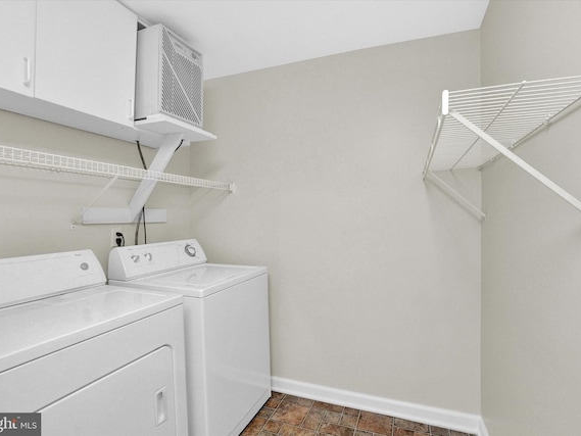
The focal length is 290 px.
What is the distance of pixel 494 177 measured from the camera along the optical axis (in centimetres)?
149

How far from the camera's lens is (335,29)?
180 cm

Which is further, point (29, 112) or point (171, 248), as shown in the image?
point (171, 248)

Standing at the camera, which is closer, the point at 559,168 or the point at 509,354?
the point at 559,168

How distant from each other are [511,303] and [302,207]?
1357 millimetres

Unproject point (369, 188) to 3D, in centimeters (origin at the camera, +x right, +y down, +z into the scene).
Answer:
(55, -21, 200)

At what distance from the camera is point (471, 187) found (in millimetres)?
1769

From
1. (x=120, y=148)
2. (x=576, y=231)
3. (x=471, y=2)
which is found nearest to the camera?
(x=576, y=231)

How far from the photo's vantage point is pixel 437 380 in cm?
184

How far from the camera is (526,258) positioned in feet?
3.67

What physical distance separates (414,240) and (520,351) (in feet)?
2.74

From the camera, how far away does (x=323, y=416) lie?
1.94 metres

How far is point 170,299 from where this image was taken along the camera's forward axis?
4.41 ft

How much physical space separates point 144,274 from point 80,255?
1.14ft

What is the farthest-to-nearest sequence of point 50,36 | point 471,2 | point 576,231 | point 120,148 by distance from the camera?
point 120,148
point 471,2
point 50,36
point 576,231

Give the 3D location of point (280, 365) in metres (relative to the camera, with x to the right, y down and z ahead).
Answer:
(-0.08, 1.15, 2.25)

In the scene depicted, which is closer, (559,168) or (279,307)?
(559,168)

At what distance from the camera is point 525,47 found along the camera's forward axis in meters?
1.10

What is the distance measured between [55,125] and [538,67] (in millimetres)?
2247

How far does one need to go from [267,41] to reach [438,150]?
1364mm

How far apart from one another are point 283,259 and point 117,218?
1.17m

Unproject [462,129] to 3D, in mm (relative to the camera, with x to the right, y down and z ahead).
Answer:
(664, -343, 1096)

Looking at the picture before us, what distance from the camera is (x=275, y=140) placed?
226cm
